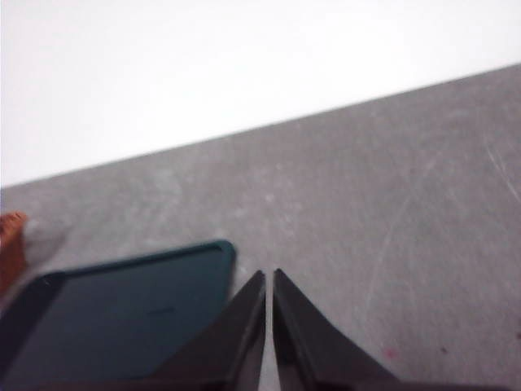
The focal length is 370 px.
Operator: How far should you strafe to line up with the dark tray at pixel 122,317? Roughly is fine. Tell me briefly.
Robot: From here, 6 inches to the left.
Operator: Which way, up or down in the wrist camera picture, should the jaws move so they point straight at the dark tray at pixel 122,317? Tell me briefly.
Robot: Down, toward the dark tray at pixel 122,317.
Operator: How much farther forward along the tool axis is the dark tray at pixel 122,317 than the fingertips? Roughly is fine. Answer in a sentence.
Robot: It's 8 inches.
